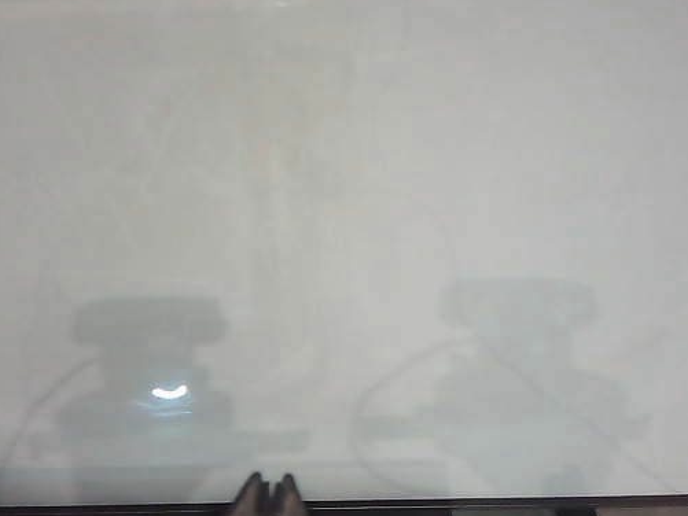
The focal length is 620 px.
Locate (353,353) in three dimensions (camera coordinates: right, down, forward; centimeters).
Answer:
(0.6, 6.1, 40.1)

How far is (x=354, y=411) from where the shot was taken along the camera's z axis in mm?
439

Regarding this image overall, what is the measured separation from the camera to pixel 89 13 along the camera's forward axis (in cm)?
26.0

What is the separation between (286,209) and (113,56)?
0.358 feet

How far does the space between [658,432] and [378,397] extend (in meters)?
0.216

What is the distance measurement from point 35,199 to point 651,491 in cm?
51.5

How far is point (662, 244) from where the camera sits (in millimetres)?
354

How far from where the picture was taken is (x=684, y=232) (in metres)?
0.348

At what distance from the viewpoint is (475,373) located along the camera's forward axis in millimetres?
419

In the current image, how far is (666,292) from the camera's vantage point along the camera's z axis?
378mm

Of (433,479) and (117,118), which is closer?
(117,118)

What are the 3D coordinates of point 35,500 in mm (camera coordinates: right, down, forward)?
(-245, 193, 494)

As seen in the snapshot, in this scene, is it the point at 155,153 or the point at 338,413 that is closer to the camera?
the point at 155,153

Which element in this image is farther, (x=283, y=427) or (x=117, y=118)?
(x=283, y=427)

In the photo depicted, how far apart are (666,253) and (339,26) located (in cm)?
22.6

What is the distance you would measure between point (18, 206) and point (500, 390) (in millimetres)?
319

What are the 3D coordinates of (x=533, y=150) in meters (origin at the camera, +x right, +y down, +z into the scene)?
(0.093, -0.053, 0.311)

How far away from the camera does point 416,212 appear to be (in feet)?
1.089

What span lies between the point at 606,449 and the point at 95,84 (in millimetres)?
434

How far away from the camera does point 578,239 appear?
1.143 ft

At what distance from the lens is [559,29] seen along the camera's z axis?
27.3cm
